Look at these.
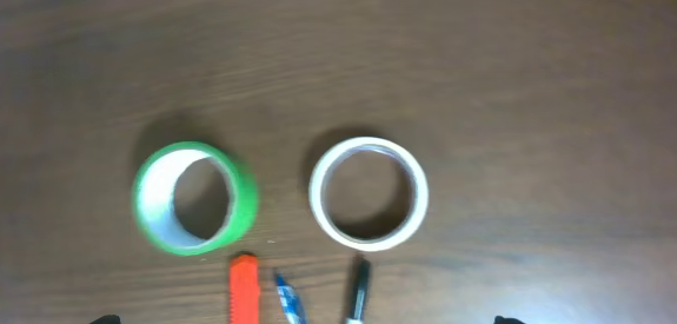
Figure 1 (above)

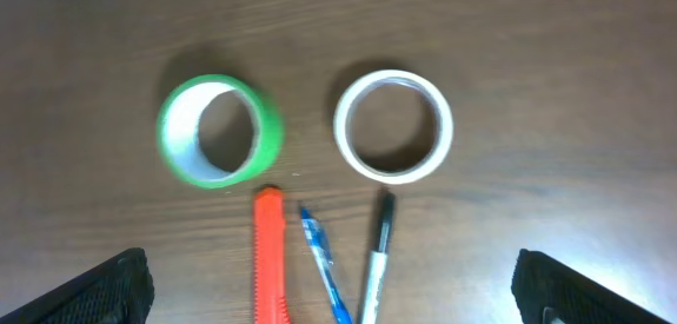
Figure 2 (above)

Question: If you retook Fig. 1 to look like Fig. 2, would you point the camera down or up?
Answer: down

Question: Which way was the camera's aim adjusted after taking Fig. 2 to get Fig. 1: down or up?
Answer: up

